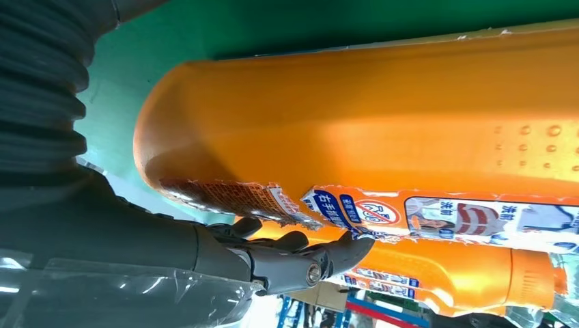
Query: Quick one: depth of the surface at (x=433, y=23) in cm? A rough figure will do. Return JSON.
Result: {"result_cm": 10}
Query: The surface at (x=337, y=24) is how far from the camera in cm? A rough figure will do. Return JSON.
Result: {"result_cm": 11}
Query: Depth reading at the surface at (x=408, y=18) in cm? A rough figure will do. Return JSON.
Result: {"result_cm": 10}
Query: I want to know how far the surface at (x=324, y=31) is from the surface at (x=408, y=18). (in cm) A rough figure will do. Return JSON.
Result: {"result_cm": 3}
